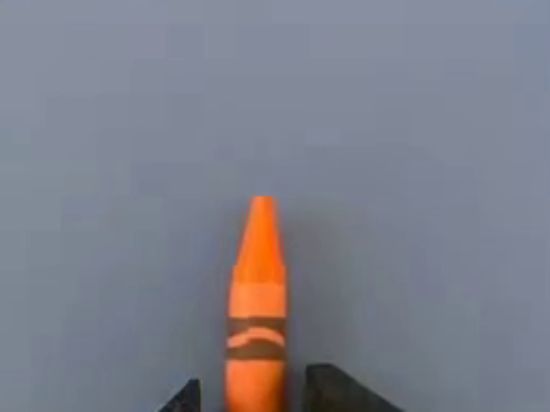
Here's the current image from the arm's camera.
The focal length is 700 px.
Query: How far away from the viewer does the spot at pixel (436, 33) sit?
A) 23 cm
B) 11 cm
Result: B
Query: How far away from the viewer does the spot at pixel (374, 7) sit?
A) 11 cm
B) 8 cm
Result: A
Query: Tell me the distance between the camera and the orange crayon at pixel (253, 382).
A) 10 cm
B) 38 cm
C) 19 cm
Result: A
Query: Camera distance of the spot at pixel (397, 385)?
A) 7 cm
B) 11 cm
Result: B
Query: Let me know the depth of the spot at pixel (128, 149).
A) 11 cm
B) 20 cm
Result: A
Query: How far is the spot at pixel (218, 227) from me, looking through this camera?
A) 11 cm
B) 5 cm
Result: A
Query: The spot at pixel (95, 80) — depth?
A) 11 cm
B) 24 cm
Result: A
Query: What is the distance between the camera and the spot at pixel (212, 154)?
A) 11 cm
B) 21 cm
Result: A
